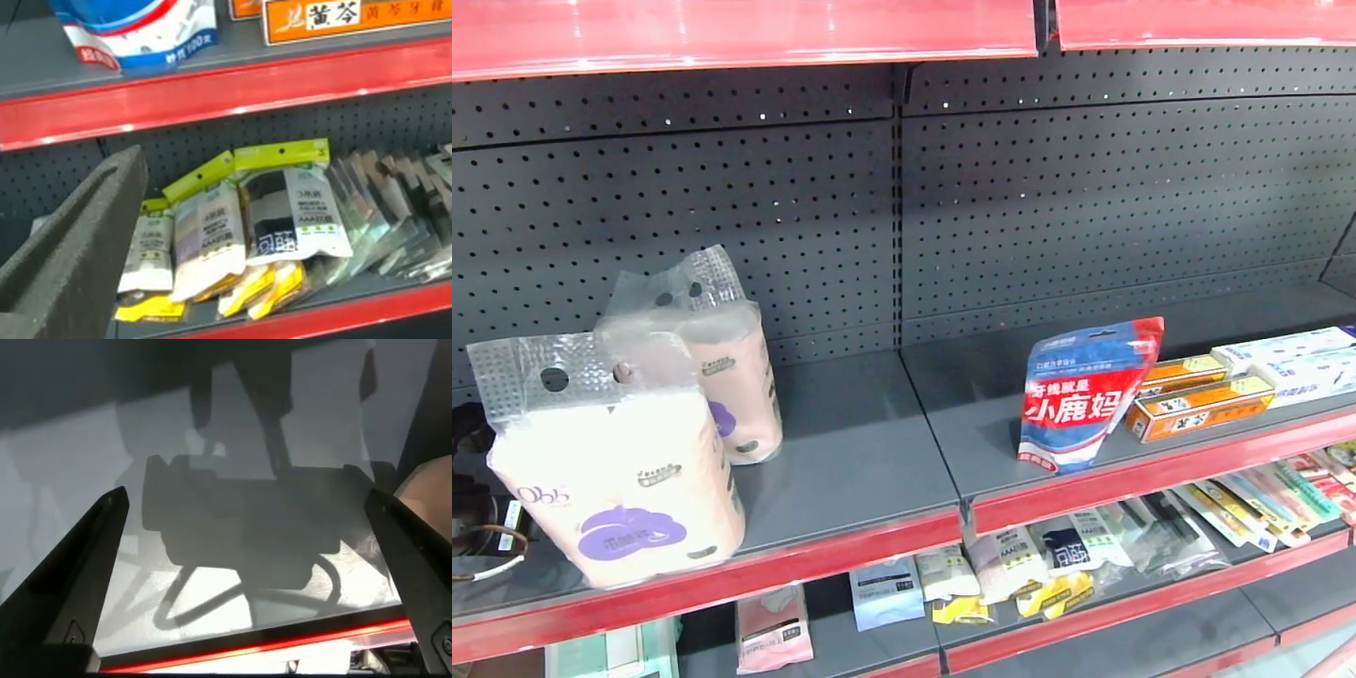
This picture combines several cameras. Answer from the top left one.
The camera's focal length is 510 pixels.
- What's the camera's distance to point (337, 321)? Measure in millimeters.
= 697
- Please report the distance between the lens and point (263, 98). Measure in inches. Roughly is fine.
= 17
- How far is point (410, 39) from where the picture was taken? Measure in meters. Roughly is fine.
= 0.43
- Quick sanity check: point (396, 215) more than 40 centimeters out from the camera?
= yes
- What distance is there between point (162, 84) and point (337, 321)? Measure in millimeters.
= 436
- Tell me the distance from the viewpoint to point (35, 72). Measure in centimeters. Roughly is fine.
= 46
